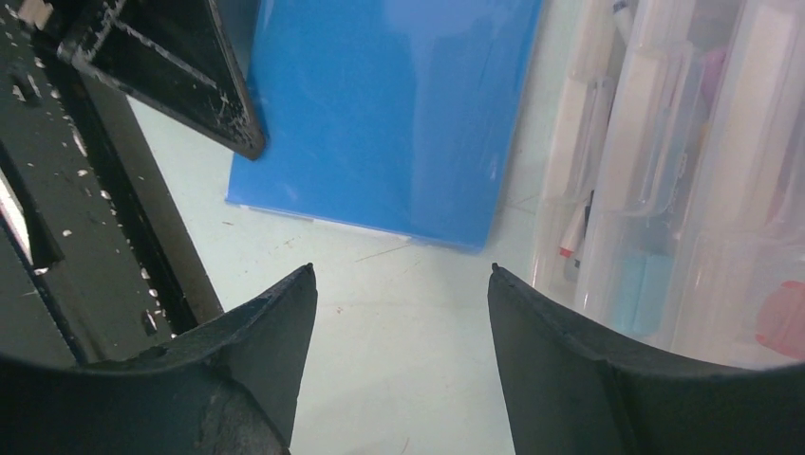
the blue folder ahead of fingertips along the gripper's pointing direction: 12.7 cm
